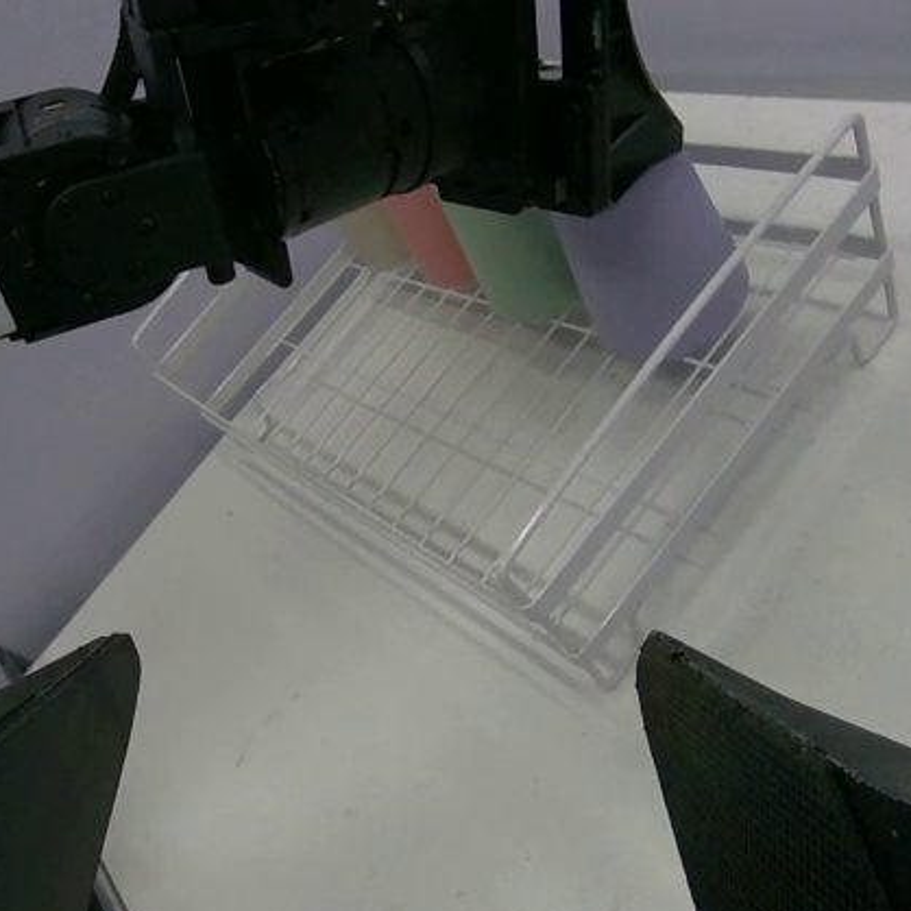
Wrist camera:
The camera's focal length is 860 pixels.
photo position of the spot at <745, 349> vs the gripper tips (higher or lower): higher
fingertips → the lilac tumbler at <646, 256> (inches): 13.4
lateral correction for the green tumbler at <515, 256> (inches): 2.9 to the right
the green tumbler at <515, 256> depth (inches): 19.8
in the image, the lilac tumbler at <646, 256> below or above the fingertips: above
